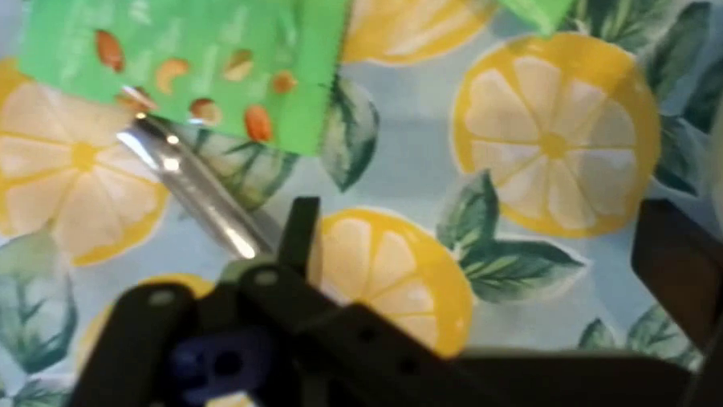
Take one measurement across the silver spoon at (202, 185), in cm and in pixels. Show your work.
Actual size ~ 1.7 cm
Edges: (182, 206), (214, 174)
Apparent size = sqrt((214 - 182)**2 + (206 - 174)**2) = 45 px
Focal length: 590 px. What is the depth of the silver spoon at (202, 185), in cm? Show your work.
Distance from the camera = focal length * actual size / apparent size = 590 * 1.7 / 45 = 22.3 cm
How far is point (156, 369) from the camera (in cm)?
9.0
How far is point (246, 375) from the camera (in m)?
0.116
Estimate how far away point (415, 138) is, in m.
0.217
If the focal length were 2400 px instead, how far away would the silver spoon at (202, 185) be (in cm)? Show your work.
Distance from the camera = focal length * actual size / apparent size = 2400 * 1.7 / 45 = 90.7 cm
